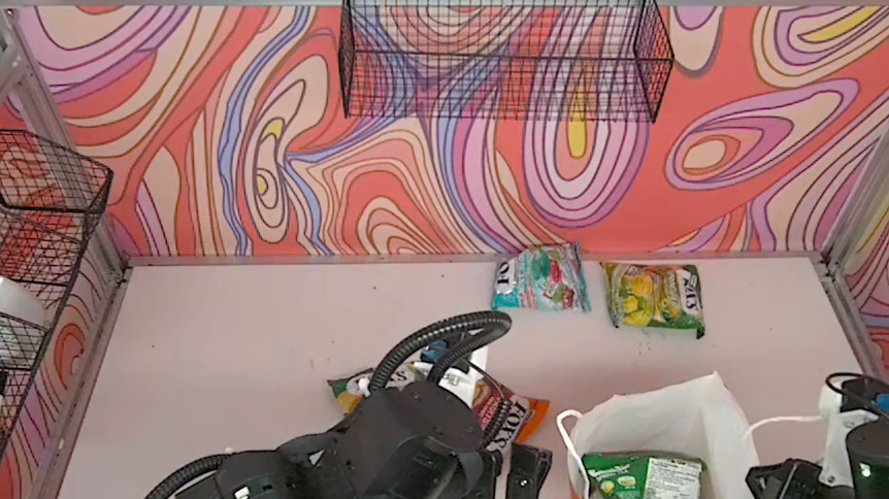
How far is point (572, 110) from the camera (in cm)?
109.1
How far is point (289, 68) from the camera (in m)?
1.030
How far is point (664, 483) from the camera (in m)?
0.801
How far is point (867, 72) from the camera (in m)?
1.038
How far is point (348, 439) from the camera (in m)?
0.447
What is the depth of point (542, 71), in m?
1.046
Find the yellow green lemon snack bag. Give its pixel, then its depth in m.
(640, 296), 1.146 m
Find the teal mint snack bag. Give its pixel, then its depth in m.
(550, 277), 1.171 m
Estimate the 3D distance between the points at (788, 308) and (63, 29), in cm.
111.3
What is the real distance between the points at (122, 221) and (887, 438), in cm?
110.7
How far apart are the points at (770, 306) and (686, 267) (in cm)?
14.2
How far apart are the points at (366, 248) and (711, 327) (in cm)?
56.5
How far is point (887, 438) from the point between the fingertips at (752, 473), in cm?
20.4
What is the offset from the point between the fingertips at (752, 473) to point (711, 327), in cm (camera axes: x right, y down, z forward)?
12.2, -13.9, 45.5
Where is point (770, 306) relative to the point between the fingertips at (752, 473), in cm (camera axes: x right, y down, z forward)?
22.4, -17.1, 48.0
